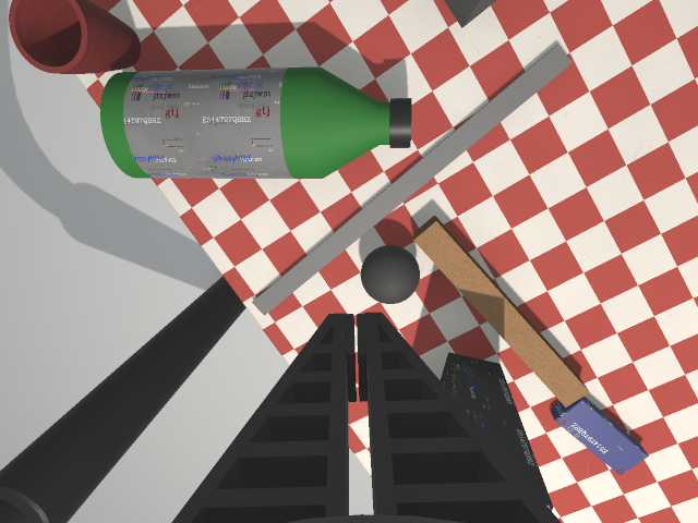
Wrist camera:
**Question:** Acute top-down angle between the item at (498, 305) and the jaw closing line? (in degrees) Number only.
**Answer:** 49

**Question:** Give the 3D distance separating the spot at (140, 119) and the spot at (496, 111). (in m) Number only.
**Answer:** 0.226

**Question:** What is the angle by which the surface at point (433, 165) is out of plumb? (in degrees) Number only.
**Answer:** 90

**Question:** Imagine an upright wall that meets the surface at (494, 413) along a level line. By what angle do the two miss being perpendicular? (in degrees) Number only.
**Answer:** 90

